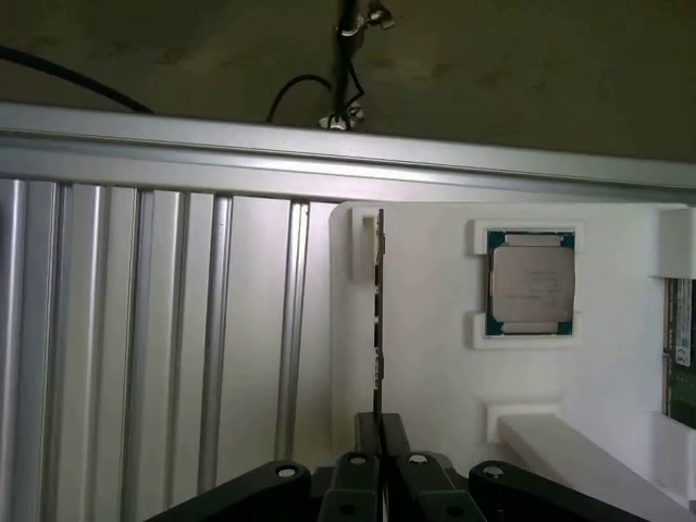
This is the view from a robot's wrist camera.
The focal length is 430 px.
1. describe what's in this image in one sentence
A black gripper holds a thin circuit board edge-on over a white fixture with a CPU in it and another board at the right edge, on a ribbed aluminium surface.
2. How far away from the viewer does pixel (30, 387) sit (centimetres)?
21.5 centimeters.
3. The square silver processor at (531, 283) is how far from the camera (centimetres)?
20.9 centimeters.
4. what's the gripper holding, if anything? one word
board
